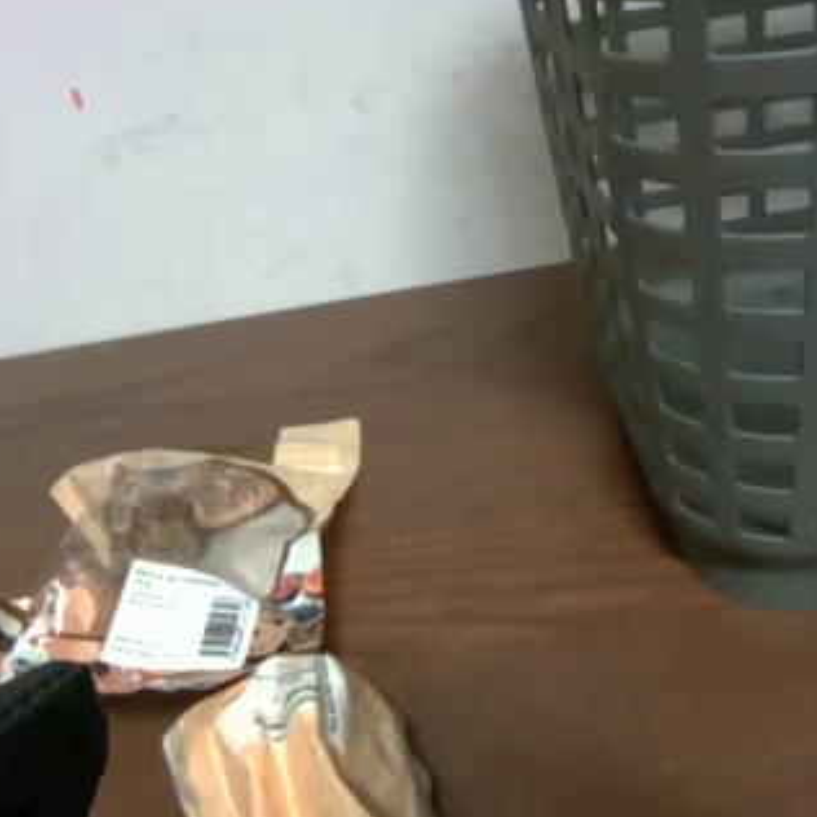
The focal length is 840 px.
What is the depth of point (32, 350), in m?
0.630
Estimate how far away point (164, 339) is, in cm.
61.3
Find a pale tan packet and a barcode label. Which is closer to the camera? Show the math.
Pale tan packet: pixel (301, 779), depth: about 22.0 cm
Barcode label: pixel (187, 619), depth: about 30.3 cm
Compare the depths: 22.0 < 30.3
Closer: pale tan packet
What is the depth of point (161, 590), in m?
0.308
